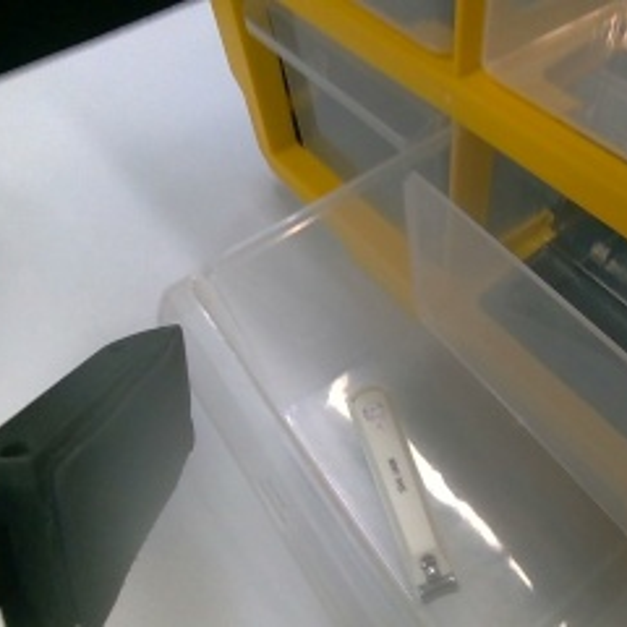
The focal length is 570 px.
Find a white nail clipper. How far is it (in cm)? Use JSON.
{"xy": [372, 416], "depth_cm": 18.7}
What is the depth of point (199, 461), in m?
0.217
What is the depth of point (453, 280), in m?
0.176
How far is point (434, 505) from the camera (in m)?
0.202
